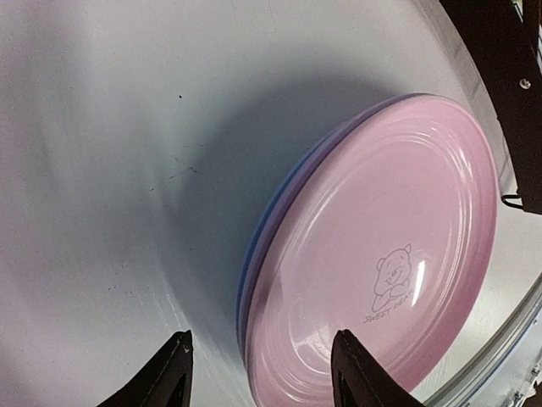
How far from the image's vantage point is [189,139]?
4.98 inches

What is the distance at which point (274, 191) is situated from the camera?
0.143 m

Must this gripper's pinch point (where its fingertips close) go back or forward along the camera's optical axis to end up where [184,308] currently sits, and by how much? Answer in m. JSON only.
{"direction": "forward", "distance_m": 0.044}

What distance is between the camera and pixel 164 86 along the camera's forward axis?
11.9 cm

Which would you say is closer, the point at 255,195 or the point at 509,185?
the point at 255,195

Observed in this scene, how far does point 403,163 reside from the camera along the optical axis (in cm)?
13.5

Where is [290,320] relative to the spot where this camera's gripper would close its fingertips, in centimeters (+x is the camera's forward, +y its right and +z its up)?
(3.6, 1.4, -0.5)

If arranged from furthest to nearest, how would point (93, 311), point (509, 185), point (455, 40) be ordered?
point (509, 185), point (455, 40), point (93, 311)

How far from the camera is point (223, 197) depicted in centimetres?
13.6

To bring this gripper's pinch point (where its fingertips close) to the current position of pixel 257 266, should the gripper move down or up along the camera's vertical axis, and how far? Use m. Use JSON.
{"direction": "up", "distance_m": 0.030}

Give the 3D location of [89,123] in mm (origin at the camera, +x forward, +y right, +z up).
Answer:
(110, -77, 34)

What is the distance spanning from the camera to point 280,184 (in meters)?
0.144

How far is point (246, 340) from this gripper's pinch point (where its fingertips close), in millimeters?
7

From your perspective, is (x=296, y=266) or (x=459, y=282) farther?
(x=459, y=282)

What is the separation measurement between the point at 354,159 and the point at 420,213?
0.066 m

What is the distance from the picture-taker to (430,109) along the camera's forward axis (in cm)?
11.4

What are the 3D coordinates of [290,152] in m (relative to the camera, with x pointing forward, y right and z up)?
(0.143, 0.014, 0.023)

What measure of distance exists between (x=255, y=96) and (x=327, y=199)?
0.196 ft

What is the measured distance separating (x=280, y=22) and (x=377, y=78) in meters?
0.067

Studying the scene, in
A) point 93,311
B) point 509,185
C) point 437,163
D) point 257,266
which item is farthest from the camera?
point 509,185

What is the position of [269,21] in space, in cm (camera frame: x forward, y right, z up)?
(12.9, 0.4, 9.1)

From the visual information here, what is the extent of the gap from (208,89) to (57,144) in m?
0.075

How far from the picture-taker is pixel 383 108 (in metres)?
0.102

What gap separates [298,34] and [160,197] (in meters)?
0.109

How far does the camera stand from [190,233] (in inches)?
5.24

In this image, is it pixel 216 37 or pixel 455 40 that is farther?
pixel 455 40

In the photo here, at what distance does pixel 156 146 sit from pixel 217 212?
0.138 ft
